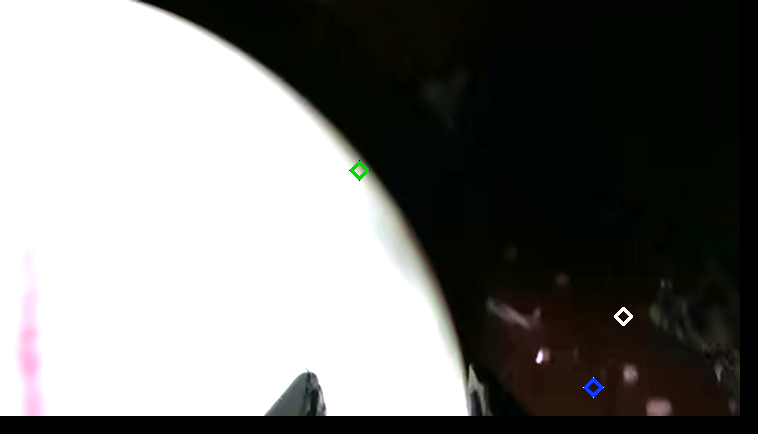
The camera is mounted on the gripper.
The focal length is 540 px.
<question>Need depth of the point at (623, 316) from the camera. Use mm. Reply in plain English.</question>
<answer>110 mm, roughly.</answer>
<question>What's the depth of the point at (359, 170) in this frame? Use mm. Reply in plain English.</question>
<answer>116 mm or so.</answer>
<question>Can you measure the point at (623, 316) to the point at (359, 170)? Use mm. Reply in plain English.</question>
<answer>I'd say 63 mm.</answer>
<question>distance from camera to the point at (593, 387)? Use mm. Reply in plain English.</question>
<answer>I'd say 115 mm.</answer>
